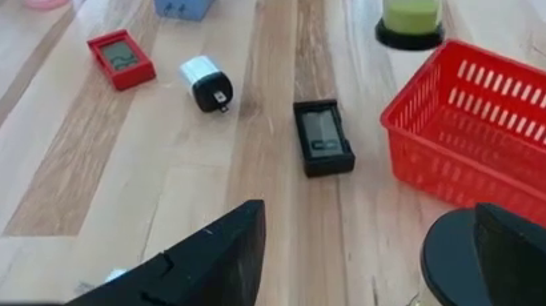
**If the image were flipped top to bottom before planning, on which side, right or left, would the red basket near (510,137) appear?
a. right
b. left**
a

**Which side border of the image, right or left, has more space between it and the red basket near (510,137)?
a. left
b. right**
a

